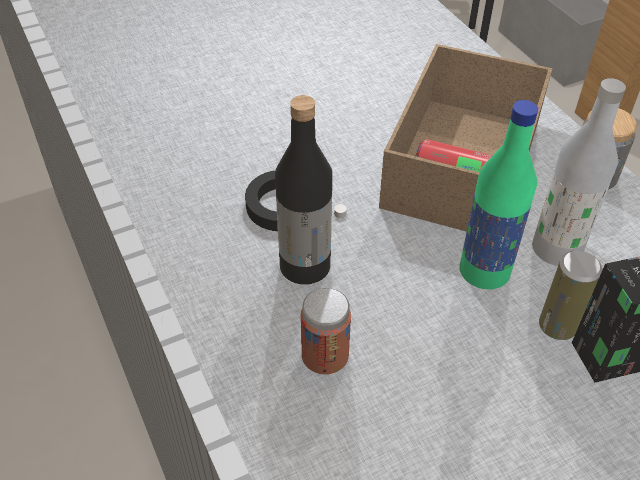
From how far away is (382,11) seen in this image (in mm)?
1631

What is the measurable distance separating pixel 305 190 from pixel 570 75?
218.3 centimetres

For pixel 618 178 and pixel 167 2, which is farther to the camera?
pixel 167 2

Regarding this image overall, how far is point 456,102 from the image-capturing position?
55.26 inches

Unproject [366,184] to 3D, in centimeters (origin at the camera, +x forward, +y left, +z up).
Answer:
(127.7, -7.6, 9.1)

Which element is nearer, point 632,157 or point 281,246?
point 281,246

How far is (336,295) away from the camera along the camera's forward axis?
976 millimetres

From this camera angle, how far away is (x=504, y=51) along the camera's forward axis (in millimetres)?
3068

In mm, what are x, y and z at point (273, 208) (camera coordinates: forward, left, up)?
(1238, 74, 50)

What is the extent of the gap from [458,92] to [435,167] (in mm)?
306

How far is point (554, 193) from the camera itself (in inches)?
42.64

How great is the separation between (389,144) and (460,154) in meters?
0.132

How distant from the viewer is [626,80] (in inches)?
99.27

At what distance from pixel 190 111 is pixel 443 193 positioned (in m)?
0.508

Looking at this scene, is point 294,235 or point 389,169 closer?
point 294,235

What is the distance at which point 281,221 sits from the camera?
105.8 cm

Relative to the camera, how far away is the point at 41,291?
224.4cm
